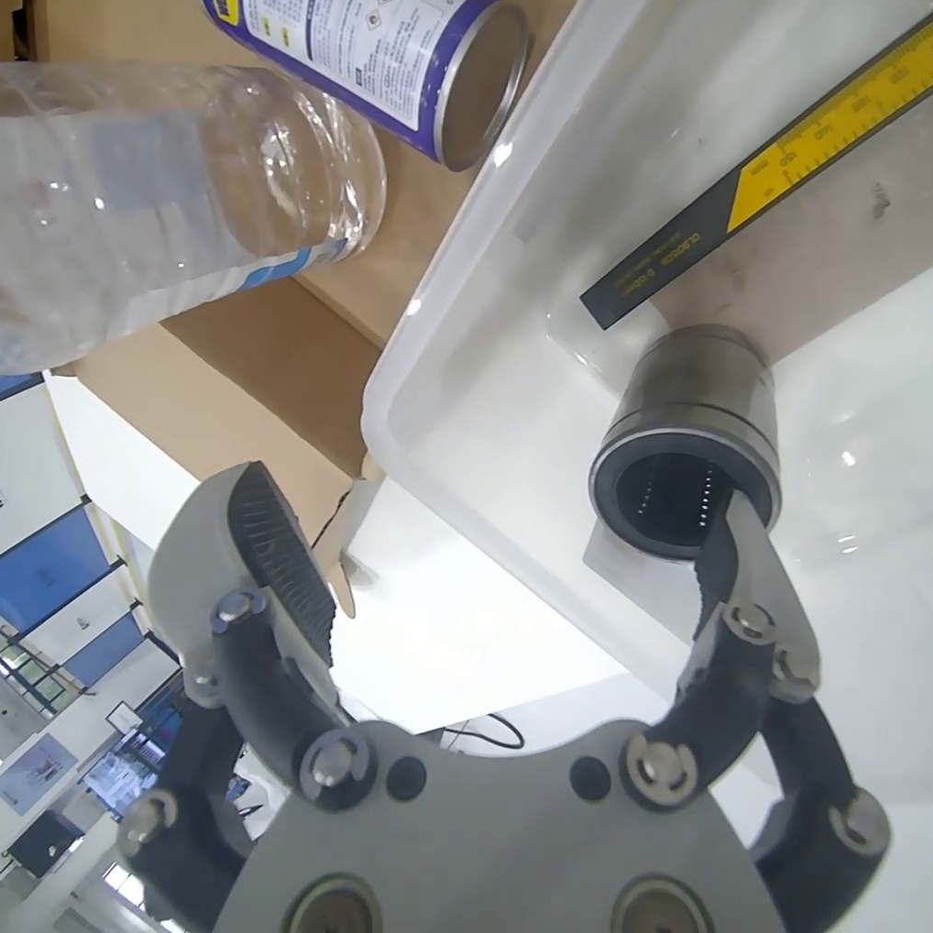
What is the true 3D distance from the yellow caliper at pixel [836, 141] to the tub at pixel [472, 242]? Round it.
0.11 m.
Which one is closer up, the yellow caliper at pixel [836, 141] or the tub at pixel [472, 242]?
The tub.
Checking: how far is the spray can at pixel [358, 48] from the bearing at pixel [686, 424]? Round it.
0.13 m.
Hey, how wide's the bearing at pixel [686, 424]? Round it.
0.05 m.
